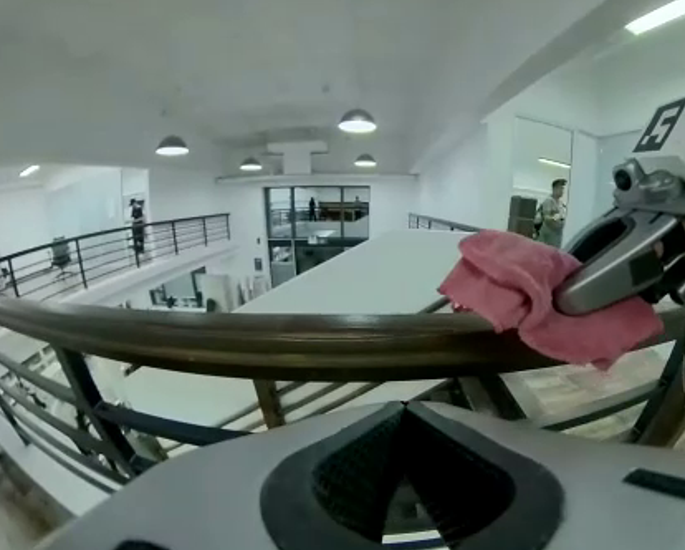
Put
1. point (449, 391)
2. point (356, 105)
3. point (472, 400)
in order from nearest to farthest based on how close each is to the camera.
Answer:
1. point (472, 400)
2. point (449, 391)
3. point (356, 105)

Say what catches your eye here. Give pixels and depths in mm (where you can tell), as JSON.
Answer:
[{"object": "handrail", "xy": [235, 340]}, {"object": "cloth", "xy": [533, 297], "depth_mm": 118}]

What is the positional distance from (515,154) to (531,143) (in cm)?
29.6

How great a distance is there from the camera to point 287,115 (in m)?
5.38

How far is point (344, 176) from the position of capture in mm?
7187

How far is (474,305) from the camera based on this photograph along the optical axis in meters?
0.13

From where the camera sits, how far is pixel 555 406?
3.789 feet

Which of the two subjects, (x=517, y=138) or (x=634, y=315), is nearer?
(x=634, y=315)

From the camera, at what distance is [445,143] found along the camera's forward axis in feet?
11.22

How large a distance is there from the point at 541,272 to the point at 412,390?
2.20m

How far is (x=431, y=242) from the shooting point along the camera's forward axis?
5.787 ft

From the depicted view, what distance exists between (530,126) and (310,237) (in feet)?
23.39

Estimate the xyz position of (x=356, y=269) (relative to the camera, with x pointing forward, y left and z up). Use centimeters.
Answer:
(190.6, -10.4, 4.4)

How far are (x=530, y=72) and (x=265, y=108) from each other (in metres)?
5.39

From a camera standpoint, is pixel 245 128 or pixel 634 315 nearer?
pixel 634 315

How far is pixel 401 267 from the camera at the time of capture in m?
1.84

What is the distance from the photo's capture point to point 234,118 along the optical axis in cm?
540.7

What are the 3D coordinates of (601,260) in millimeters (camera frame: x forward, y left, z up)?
(108, -165, 11)
